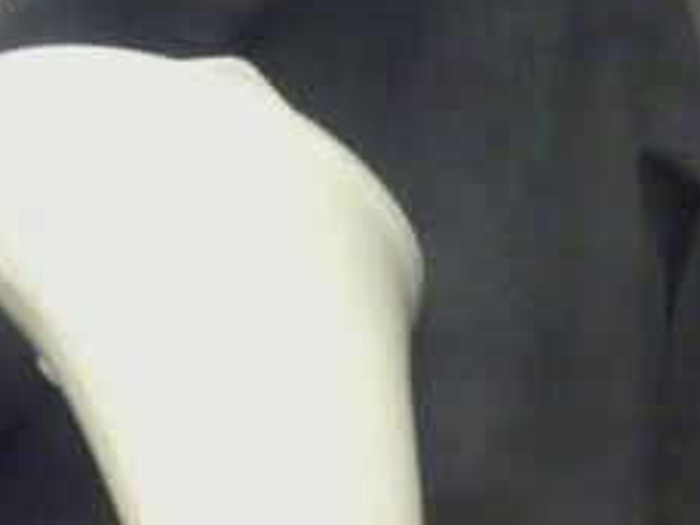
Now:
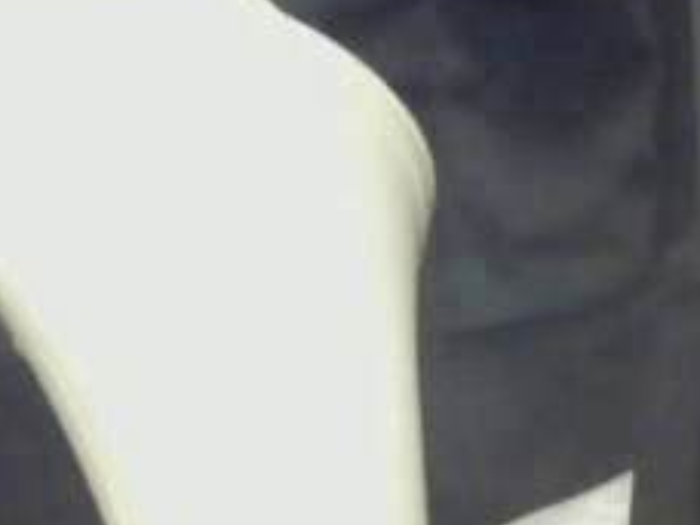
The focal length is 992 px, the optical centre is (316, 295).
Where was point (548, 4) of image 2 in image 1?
out of view
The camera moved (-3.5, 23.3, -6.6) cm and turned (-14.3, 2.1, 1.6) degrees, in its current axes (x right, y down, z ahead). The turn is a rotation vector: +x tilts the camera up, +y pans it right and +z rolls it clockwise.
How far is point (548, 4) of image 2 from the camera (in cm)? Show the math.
Match in image 1: out of view, so can't triangulate
Depth by eye ~ 31.9 cm
